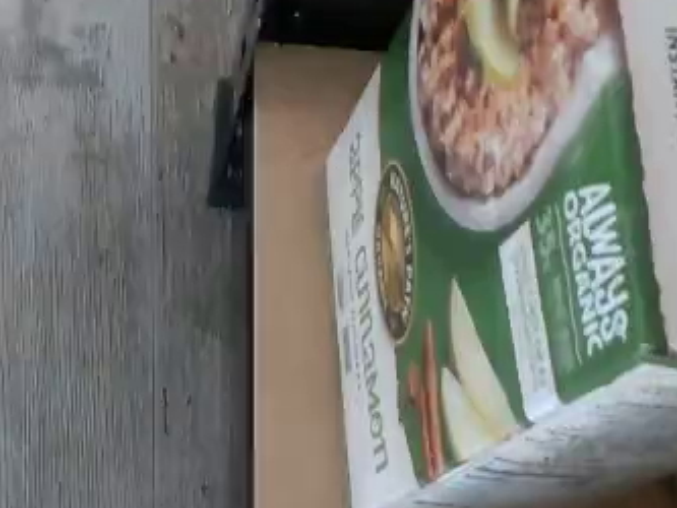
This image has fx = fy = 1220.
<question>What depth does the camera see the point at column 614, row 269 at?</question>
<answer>207 mm</answer>
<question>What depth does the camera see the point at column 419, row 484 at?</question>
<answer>311 mm</answer>
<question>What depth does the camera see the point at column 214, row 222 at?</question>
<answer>494 mm</answer>
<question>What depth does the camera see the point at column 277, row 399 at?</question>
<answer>393 mm</answer>
